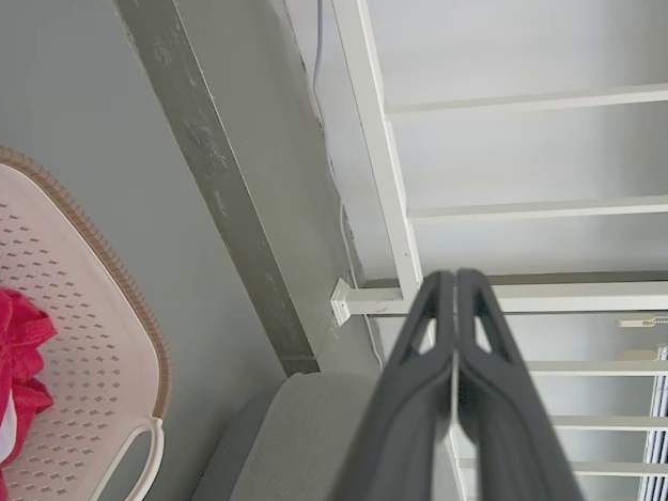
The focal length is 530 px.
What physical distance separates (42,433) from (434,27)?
846 millimetres

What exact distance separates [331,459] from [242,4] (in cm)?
65.4

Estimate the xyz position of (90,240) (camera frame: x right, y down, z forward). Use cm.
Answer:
(-18.8, -0.8, 44.6)

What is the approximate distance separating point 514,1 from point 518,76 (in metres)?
0.134

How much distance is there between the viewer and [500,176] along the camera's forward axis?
1.075 metres

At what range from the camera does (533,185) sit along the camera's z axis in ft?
3.489

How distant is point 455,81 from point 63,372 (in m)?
0.800

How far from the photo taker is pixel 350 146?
1.099 m

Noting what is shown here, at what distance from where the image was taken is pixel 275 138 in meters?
0.879

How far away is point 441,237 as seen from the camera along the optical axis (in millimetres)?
1154

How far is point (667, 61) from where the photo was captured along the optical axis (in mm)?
842

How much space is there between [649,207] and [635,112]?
25.4 centimetres

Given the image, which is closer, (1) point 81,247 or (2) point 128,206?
(1) point 81,247

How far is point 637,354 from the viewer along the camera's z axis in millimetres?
1019

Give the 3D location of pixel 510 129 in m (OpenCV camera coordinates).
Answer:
(0.352, -0.246, 1.007)

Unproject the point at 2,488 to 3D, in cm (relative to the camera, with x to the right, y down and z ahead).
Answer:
(-26.7, 19.4, 46.3)

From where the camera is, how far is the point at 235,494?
65.4 centimetres

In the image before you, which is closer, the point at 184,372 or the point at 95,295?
the point at 95,295

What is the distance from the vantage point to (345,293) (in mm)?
1084

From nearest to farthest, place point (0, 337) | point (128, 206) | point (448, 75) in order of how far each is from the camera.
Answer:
1. point (0, 337)
2. point (128, 206)
3. point (448, 75)

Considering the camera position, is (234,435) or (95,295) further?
(234,435)

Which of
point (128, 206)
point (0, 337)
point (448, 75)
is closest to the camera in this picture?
point (0, 337)

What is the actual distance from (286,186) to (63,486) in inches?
21.80
